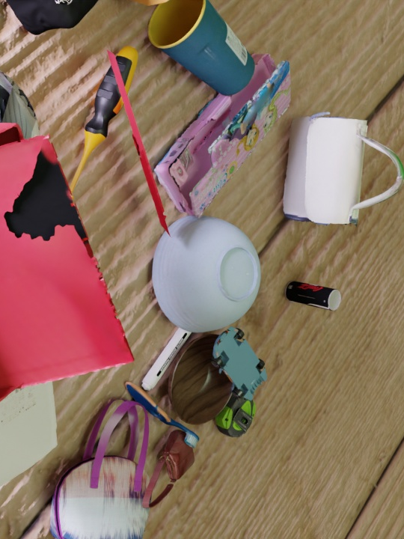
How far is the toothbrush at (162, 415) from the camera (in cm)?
85.1
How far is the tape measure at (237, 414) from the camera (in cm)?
96.0
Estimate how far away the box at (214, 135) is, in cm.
85.0
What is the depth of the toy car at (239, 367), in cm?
89.3
